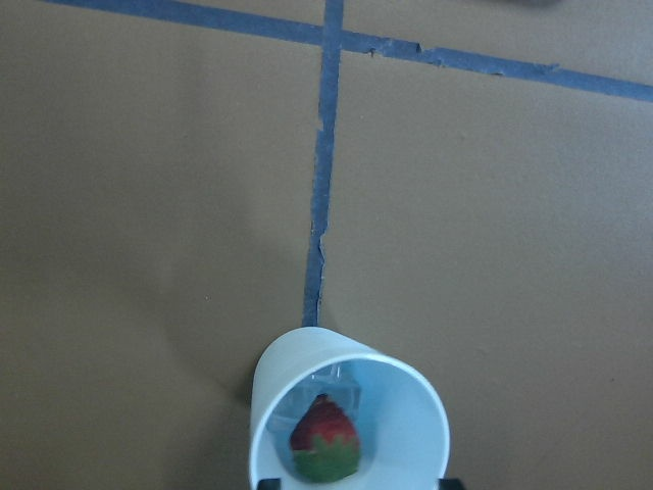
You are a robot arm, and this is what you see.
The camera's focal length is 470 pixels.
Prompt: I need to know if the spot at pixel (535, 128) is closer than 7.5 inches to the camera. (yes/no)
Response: No.

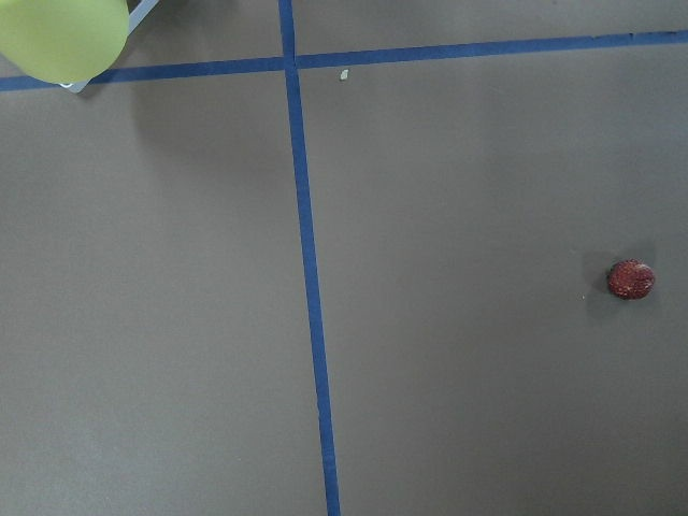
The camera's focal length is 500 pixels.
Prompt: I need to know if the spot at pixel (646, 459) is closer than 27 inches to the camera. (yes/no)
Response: Yes.

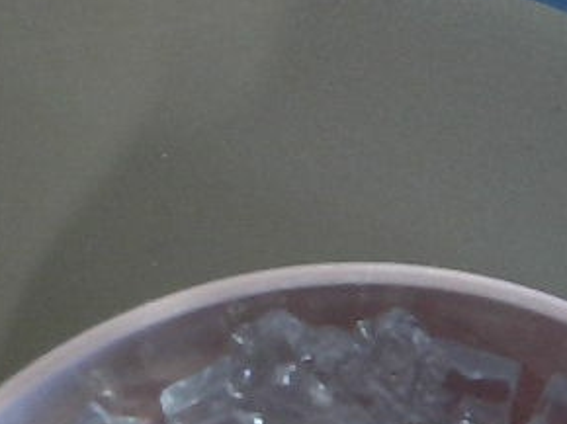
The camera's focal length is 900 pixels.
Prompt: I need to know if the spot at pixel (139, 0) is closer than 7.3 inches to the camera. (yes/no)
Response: No.

